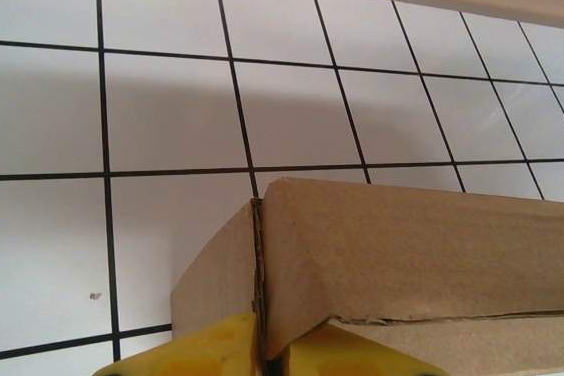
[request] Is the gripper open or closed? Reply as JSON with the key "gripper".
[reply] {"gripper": "closed"}
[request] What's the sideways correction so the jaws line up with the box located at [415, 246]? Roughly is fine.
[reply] Right 4cm
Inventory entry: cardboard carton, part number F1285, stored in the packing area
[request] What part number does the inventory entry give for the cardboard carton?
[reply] The part number given for the cardboard carton is F1285.
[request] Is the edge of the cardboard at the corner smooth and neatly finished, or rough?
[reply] The cardboard edge at the corner is rough.
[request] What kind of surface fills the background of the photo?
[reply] White tiles with dark grout lines
